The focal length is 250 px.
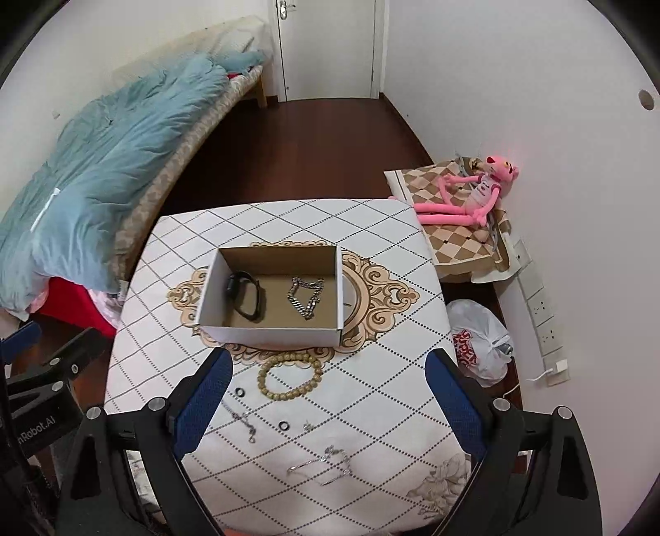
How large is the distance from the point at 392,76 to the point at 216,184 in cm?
163.1

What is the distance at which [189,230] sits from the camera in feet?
1.508

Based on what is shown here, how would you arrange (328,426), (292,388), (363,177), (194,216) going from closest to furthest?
(328,426), (292,388), (194,216), (363,177)

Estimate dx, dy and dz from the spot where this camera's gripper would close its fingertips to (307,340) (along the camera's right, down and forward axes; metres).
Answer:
(-0.027, 0.039, 0.182)

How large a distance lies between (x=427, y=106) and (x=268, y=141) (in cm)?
103.4

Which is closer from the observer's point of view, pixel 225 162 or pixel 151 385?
pixel 151 385

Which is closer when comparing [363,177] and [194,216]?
[194,216]

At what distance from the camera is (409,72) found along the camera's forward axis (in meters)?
1.193

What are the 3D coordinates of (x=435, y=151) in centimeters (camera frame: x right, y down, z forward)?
(56.8, -68.4, 113.9)

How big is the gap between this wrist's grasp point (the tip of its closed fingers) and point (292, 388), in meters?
0.213

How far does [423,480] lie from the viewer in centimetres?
23.4

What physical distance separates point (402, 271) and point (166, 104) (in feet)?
3.435

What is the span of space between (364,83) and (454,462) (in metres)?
2.562

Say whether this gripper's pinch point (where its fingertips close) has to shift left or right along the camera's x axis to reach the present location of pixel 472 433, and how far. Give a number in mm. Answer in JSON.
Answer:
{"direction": "right", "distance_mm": 46}

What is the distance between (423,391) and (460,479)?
0.147 m

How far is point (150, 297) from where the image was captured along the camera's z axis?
1.246 feet

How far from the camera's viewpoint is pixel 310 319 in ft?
1.173

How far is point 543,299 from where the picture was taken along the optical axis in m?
0.521

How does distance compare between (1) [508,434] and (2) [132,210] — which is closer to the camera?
(1) [508,434]

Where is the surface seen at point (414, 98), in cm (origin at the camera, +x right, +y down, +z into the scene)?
(54.9, -115.4, 124.3)

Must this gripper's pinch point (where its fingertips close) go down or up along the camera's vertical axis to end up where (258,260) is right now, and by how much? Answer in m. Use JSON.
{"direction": "up", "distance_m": 0.065}

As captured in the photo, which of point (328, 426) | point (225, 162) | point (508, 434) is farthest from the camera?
point (225, 162)

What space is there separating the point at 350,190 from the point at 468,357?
0.930m

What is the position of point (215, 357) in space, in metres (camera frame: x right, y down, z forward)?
(-0.047, 0.033, 0.097)

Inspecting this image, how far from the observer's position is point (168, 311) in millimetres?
366

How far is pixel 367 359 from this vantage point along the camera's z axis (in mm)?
327

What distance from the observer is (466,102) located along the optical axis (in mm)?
737
